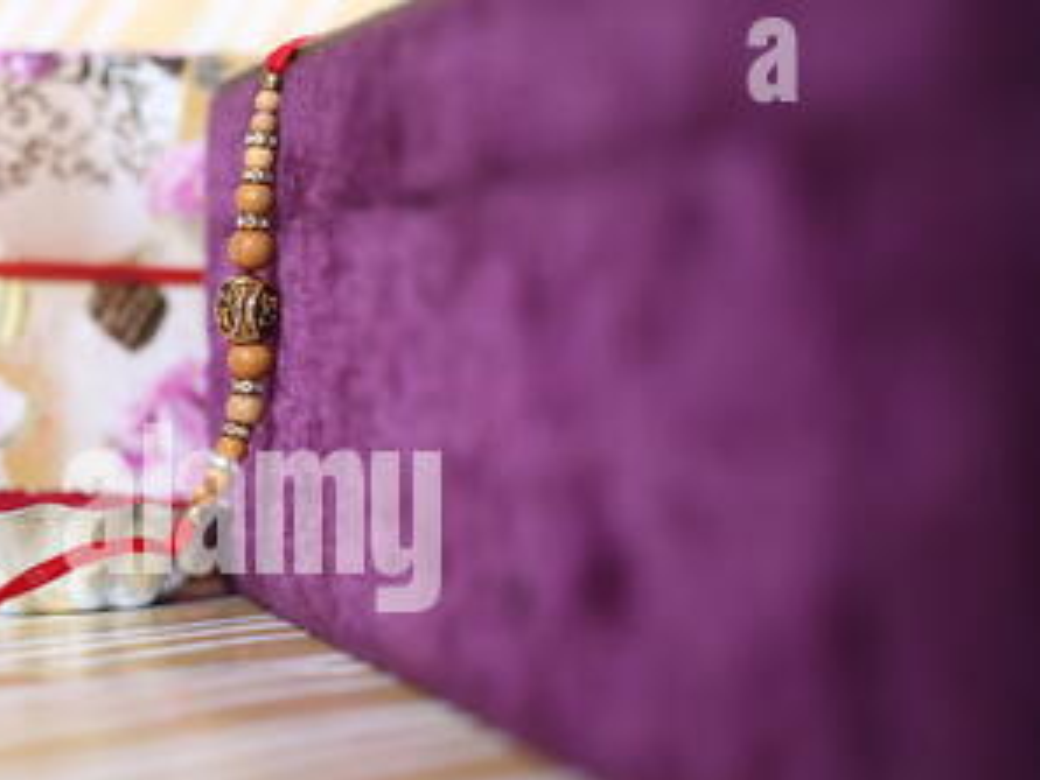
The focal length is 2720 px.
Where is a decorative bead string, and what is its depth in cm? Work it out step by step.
Pixel: (250, 285)
Edge pixels: (218, 501), (281, 47)
Size in the image = √((281 - 218)² + (501 - 47)²) = 458 px
Physical size ≈ 8.9 cm
Depth = focal length × physical size / size in the image = 2720 × 8.9 / 458 = 52.9 cm
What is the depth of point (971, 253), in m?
0.33
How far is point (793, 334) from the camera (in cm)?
35.1
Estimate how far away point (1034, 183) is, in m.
0.33
